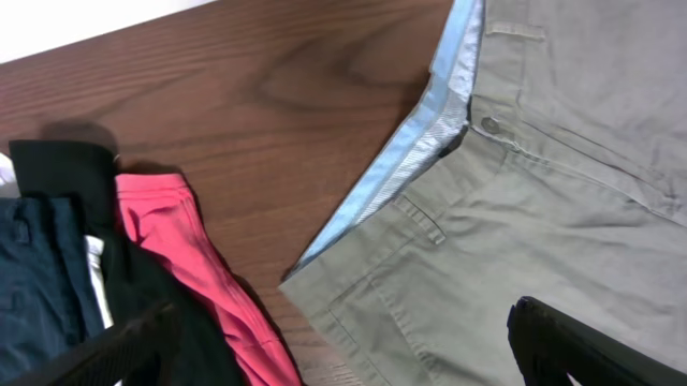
If I drew a straight line from the surface at (229, 268) to the surface at (524, 196), how long would it be, in inches? Reply in plain English. Around 10.4 inches, point to point.
If I drew a straight line from the surface at (352, 188) to the surface at (532, 127), how long would it be, in inches? Reply in plain English. Around 6.4 inches, point to point.
If I drew a straight line from the surface at (205, 235) to the surface at (652, 291), how long would it be, in inches? Reply in plain English. Around 14.8 inches, point to point.
